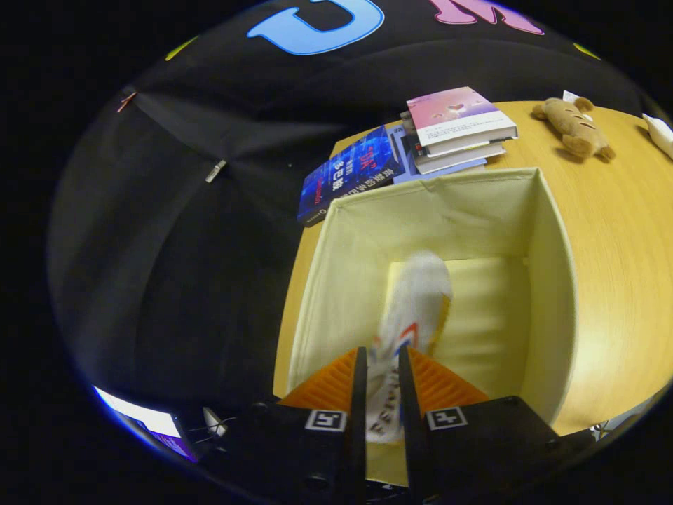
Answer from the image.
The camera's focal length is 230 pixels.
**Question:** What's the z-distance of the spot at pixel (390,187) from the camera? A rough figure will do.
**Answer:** approximately 19 centimeters

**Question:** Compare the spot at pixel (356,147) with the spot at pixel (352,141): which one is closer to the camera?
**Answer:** the spot at pixel (356,147)

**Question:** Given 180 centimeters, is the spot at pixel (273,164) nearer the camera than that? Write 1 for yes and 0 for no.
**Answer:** 1

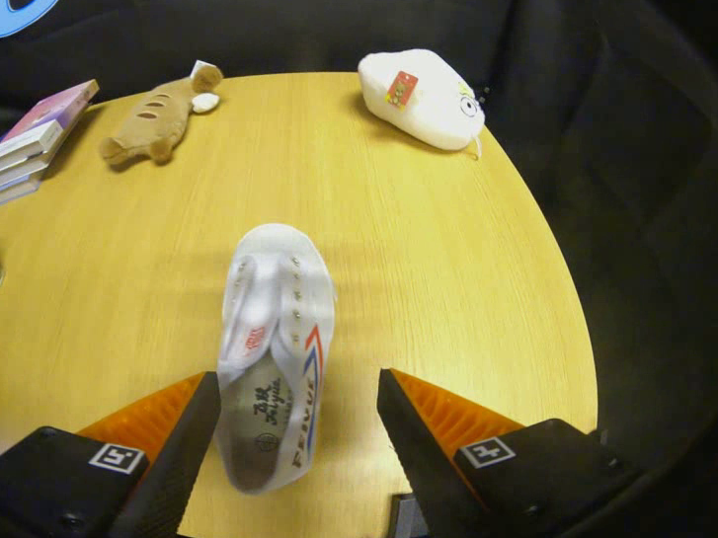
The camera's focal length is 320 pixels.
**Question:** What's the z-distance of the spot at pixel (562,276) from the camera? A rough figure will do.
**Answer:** approximately 31 centimeters

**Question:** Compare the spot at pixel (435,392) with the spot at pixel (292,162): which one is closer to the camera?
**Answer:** the spot at pixel (435,392)

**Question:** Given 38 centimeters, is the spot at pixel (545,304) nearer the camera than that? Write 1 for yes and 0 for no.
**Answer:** 1

